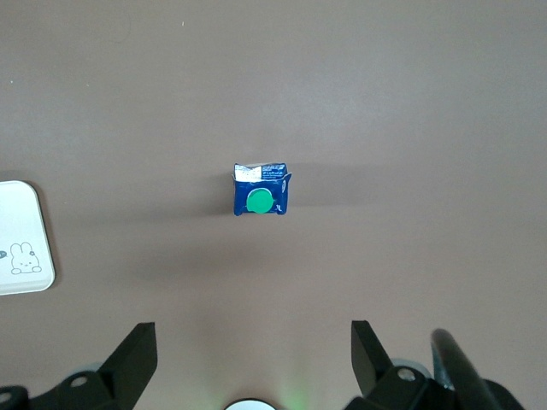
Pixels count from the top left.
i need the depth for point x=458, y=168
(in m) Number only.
0.621

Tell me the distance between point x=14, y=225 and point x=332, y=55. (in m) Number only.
0.679

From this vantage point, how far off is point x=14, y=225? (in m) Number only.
0.631

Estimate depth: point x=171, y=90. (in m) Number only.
0.596

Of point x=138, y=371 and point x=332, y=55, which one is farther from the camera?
point x=332, y=55

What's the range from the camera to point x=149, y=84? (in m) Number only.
0.594

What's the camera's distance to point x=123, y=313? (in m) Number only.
0.673

